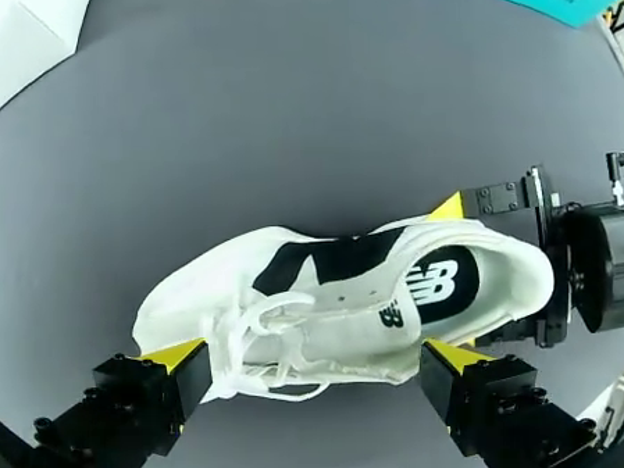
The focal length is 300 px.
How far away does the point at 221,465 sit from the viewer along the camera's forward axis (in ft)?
0.770

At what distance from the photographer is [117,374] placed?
0.061 m

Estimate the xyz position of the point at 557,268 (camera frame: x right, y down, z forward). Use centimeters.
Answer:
(16.7, 2.4, 14.7)

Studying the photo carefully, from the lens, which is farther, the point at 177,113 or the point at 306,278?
the point at 177,113

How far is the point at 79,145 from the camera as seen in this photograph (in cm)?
22.3

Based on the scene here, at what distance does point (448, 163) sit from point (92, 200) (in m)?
0.341

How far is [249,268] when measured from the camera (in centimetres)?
18.0

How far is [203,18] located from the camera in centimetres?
22.9

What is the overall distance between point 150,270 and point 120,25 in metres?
0.288

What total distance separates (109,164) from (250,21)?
0.647ft

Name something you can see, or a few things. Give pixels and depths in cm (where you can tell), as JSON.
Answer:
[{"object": "shoe", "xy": [346, 295], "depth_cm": 15.4}, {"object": "lid", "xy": [0, 47]}]

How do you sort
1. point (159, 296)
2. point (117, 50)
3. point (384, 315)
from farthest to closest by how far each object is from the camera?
point (117, 50) → point (159, 296) → point (384, 315)

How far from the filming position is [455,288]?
7.96 inches

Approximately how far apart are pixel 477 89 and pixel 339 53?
15.0 centimetres

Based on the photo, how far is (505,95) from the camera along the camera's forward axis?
25.1 centimetres

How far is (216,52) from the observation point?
231 millimetres

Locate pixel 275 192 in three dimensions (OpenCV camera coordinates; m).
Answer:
(-0.029, -0.034, 0.237)

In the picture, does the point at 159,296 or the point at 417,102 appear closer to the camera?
the point at 159,296
